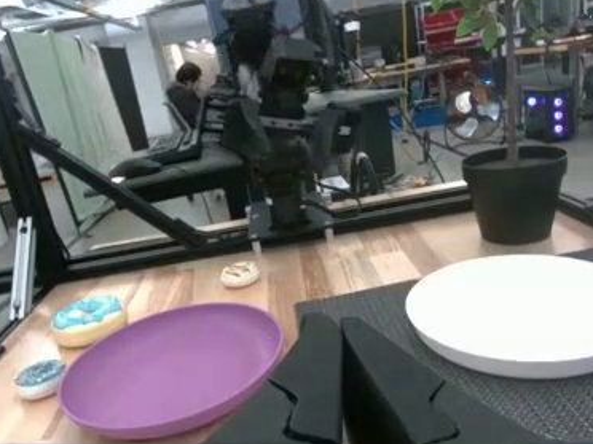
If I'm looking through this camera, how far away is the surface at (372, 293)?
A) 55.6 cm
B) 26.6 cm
A
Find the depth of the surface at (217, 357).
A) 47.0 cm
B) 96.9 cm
A
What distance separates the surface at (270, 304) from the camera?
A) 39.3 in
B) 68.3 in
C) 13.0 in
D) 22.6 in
D
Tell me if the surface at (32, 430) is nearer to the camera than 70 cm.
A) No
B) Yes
B
